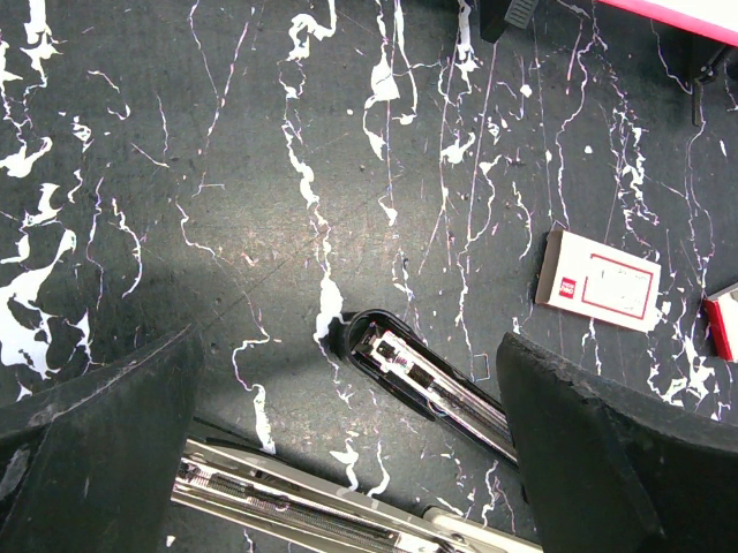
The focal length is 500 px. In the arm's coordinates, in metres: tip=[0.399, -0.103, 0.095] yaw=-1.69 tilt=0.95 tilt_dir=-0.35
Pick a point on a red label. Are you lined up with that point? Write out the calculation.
Red label: pixel (569, 285)
Spot straight below the gripper: (294, 326)
Offset right in the picture ≈ 0.140 m
Offset up in the picture ≈ 0.020 m
Picture right, in the arm's axes = (cos(yaw), sin(yaw)) = (cos(-1.69), sin(-1.69)) = (-0.119, -0.993)
Picture up, in the arm's axes = (-sin(yaw), cos(yaw)) = (0.993, -0.119)
Move = offset right × picture right + offset up × picture up = 0.140 × (-0.119, -0.993) + 0.020 × (0.993, -0.119) = (0.003, -0.141) m
Goal = tip + move = (0.399, -0.103) + (0.003, -0.141) = (0.402, -0.244) m
Distance to move = √(0.003² + (-0.141)²) = 0.141 m
Lined up (within 0.02 m)? 0.141 ≥ 0.02, so no
